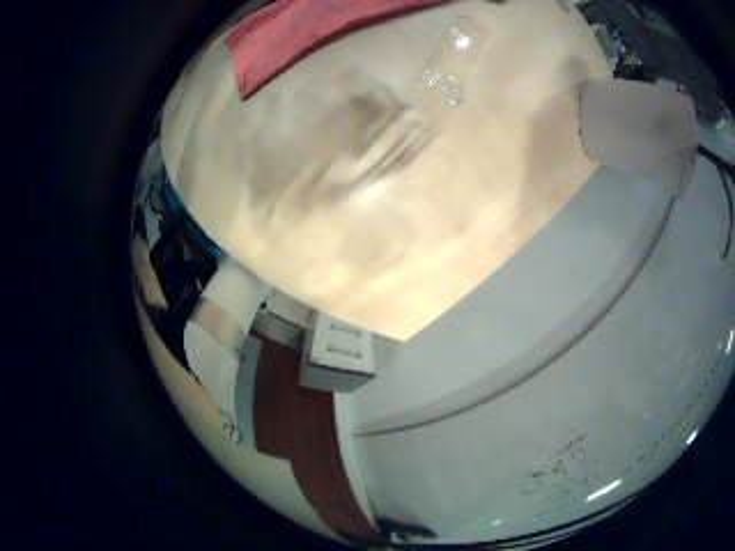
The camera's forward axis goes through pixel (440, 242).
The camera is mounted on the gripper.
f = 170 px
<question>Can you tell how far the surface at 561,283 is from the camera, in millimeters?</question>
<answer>597 millimeters.</answer>
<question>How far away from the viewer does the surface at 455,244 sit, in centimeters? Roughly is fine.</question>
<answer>26 centimeters.</answer>
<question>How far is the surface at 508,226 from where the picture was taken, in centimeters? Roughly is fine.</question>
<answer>27 centimeters.</answer>
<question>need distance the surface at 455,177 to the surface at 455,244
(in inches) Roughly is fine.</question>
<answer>4 inches.</answer>
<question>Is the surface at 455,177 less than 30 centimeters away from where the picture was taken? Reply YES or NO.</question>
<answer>YES.</answer>
